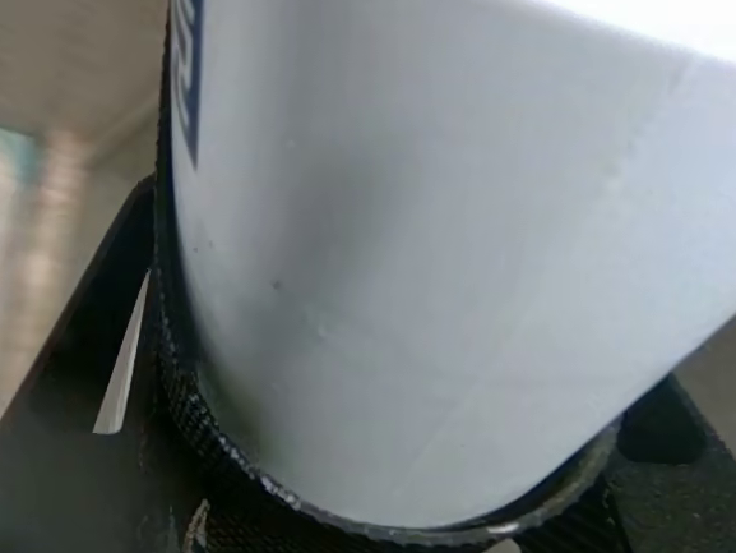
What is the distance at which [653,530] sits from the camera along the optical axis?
0.082m

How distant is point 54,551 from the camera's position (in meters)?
0.069

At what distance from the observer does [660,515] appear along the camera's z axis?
83mm

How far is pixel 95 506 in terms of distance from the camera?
2.89 inches

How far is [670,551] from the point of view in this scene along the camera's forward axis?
0.080 meters
